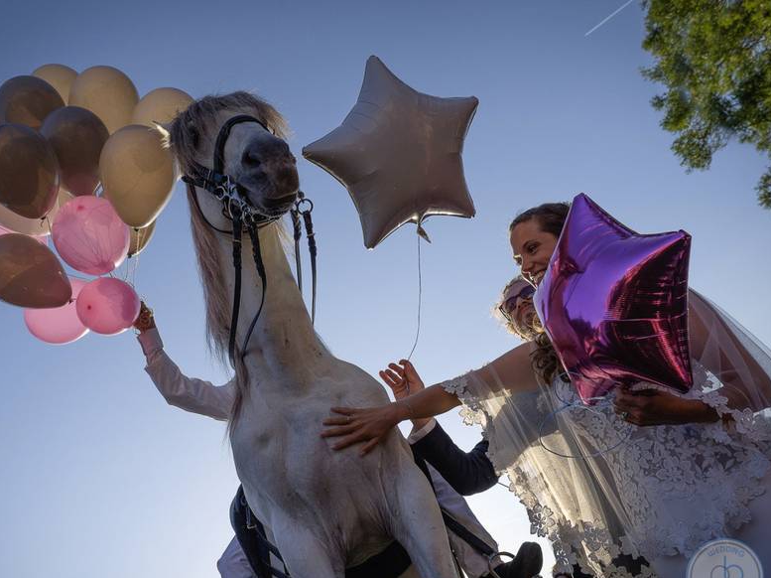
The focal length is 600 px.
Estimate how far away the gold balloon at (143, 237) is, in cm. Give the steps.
Endpoints: (155, 222), (127, 256)
Actual size ≈ 27.9 cm
Size in the image = √((155 - 127)² + (256 - 222)²) = 44 px
Depth = focal length × actual size / size in the image = 600 × 27.9 / 44 = 380.5 cm
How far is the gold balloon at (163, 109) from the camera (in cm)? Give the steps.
Endpoints: (140, 124), (179, 89)
Actual size ≈ 30.9 cm
Size in the image = √((179 - 140)² + (124 - 89)²) = 52 px
Depth = focal length × actual size / size in the image = 600 × 30.9 / 52 = 356.5 cm
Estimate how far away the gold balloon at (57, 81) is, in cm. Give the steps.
Endpoints: (33, 70), (68, 103)
Actual size ≈ 31.9 cm
Size in the image = √((68 - 33)² + (103 - 70)²) = 48 px
Depth = focal length × actual size / size in the image = 600 × 31.9 / 48 = 398.8 cm
